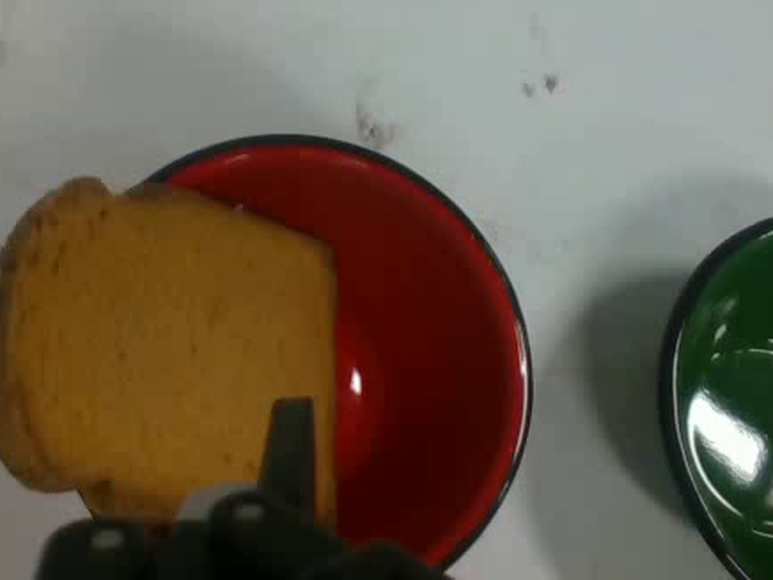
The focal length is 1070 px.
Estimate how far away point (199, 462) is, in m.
0.303
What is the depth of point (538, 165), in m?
0.434
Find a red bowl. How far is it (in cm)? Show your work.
Position in the image: (424, 350)
Edges: (277, 137), (488, 521)
Apparent size = √((488 - 277)² + (521 - 137)²) = 438 px
Physical size ≈ 13.8 cm
Distance from the camera = focal length · physical size / apparent size = 1070 · 13.8 / 438 = 33.7 cm
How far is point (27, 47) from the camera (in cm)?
39.4
